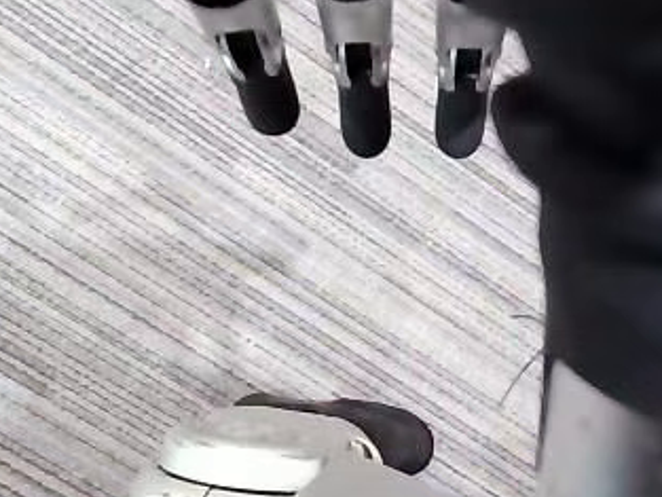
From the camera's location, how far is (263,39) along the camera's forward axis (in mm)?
154

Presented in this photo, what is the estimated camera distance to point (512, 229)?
62.3cm

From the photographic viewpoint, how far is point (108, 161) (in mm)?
613

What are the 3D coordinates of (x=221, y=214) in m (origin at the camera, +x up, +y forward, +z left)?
(0.029, 0.609, 0.097)

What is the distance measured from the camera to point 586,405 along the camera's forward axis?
0.072m

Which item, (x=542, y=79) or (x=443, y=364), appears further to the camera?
(x=443, y=364)

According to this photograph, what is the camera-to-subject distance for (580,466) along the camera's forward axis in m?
0.076

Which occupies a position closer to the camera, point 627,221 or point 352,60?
point 627,221

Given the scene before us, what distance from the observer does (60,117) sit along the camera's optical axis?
617mm

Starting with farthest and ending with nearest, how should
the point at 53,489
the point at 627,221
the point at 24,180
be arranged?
1. the point at 24,180
2. the point at 53,489
3. the point at 627,221

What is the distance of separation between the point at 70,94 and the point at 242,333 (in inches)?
10.13

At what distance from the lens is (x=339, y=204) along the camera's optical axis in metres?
0.616

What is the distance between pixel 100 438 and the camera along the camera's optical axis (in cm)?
57.1

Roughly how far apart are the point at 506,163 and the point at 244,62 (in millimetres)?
513

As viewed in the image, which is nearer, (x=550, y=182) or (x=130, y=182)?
(x=550, y=182)

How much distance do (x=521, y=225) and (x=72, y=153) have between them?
0.416m

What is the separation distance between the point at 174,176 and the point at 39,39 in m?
0.164

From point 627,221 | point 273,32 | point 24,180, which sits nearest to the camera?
point 627,221

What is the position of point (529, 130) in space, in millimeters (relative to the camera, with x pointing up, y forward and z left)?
(12, 64, -20)

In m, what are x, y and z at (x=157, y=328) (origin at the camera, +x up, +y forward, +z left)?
(-0.072, 0.589, 0.149)

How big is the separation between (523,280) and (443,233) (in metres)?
0.094

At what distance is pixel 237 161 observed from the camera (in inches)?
24.34

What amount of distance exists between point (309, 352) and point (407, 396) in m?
0.100
